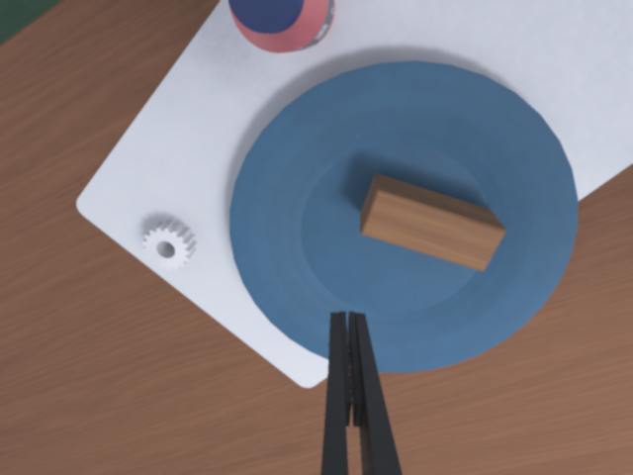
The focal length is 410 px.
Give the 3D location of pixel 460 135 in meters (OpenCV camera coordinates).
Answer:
(0.093, -0.066, 0.263)

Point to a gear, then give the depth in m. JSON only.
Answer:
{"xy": [164, 249], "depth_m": 0.324}

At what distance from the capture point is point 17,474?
0.50m

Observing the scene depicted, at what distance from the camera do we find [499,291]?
0.31 m

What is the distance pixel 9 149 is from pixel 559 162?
0.39 meters

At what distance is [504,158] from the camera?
26.6 cm

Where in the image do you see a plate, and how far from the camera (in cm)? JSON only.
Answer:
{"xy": [421, 147], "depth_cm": 27.4}

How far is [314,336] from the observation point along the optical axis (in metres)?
0.34

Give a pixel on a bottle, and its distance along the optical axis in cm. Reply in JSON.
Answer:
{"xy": [281, 18], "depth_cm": 16.5}

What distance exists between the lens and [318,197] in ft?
0.97

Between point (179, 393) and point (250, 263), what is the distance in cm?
18.5

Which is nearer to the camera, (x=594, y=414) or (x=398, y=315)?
(x=398, y=315)

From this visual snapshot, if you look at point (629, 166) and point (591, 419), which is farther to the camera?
point (591, 419)

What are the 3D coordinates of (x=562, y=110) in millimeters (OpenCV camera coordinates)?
(156, -81, 260)

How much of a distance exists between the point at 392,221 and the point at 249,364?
0.686ft

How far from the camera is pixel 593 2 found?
9.19 inches

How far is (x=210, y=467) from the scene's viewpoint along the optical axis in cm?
45.4

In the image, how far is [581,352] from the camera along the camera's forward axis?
13.37 inches

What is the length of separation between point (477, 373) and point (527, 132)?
214mm

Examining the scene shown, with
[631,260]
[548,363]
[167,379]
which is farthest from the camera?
[167,379]

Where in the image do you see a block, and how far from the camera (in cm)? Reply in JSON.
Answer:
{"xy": [430, 223], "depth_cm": 25.7}
